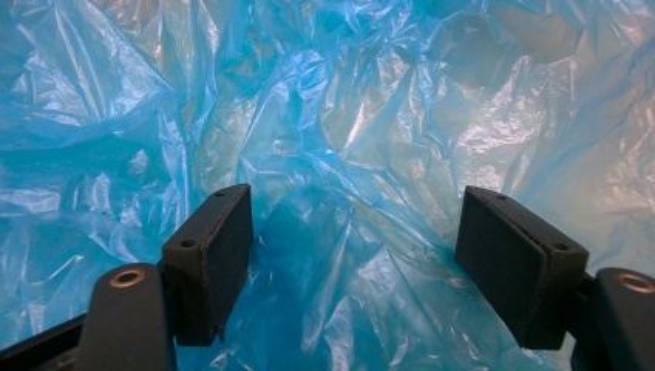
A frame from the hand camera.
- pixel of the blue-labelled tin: Can't see any blue-labelled tin
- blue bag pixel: column 348, row 101
